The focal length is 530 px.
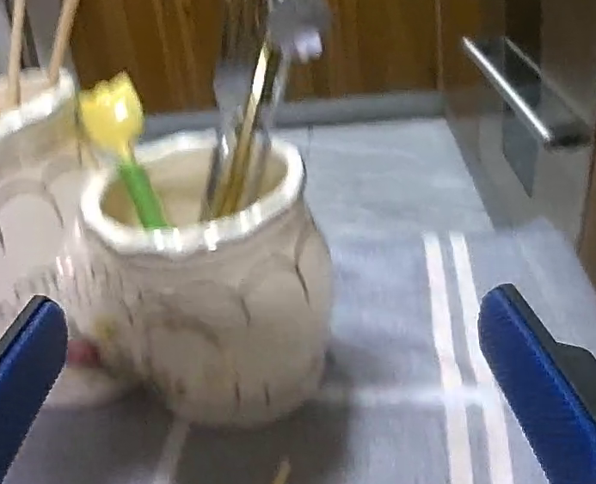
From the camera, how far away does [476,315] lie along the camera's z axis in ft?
0.796

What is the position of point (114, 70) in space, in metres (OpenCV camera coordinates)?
(-0.607, -0.552, 1.612)

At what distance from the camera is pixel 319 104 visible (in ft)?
5.374

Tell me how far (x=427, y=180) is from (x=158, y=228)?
1224 millimetres

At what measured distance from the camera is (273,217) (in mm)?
163

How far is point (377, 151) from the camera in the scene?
151.2cm

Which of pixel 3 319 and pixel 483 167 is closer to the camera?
pixel 3 319

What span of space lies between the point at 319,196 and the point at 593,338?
114.9 cm

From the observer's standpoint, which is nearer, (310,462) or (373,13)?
(310,462)

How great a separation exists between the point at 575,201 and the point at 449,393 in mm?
524

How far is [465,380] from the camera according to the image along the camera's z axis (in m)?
0.214

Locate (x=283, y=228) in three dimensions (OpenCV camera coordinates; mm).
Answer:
(-5, -4, 171)

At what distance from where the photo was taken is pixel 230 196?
0.677 feet

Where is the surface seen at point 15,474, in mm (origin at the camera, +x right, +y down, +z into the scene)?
(-117, 105, 189)

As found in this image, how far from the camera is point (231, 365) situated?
0.573ft

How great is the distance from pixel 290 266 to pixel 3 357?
10.3 centimetres

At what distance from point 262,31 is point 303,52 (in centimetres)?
1.9

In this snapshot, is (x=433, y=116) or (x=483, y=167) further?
(x=433, y=116)

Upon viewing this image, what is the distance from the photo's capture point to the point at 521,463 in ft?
0.576

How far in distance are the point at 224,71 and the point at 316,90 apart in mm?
1461

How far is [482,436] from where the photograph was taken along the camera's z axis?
19.0 centimetres

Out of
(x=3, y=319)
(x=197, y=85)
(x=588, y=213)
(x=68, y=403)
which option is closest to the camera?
(x=3, y=319)

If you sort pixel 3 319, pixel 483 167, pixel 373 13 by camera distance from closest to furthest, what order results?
1. pixel 3 319
2. pixel 483 167
3. pixel 373 13
